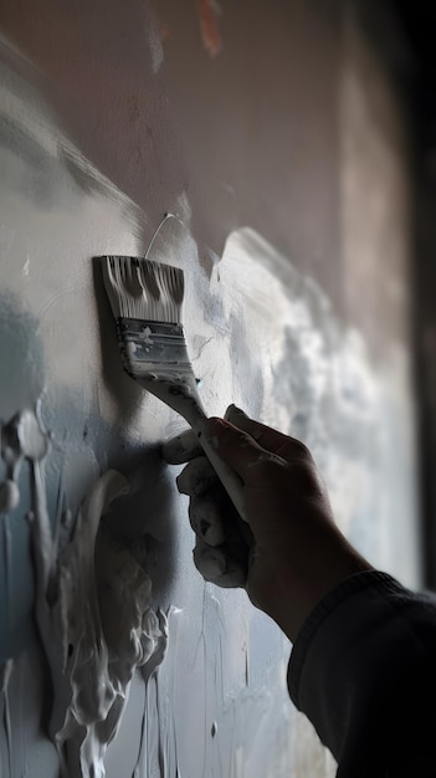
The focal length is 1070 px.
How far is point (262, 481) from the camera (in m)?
0.654
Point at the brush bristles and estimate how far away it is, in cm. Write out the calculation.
Location: (143, 288)
Endpoints: (103, 271), (180, 305)
Apparent size = sqrt((180 - 103)^2 + (305 - 271)^2) = 84 px
True size: about 5.4 cm
Depth = focal length * true size / apparent size = 1070 * 5.4 / 84 = 68.8 cm
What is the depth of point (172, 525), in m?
0.717
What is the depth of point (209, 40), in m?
0.829
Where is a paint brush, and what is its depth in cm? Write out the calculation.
Location: (160, 346)
Endpoints: (121, 256), (250, 544)
Apparent size = sqrt((250 - 121)^2 + (544 - 256)^2) = 316 px
True size: about 20.4 cm
Depth = focal length * true size / apparent size = 1070 * 20.4 / 316 = 69.1 cm
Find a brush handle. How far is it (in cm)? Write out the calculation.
Location: (225, 476)
Endpoints: (201, 435), (246, 522)
Apparent size = sqrt((246 - 201)^2 + (522 - 435)^2) = 98 px
True size: about 6.1 cm
Depth = focal length * true size / apparent size = 1070 * 6.1 / 98 = 66.6 cm
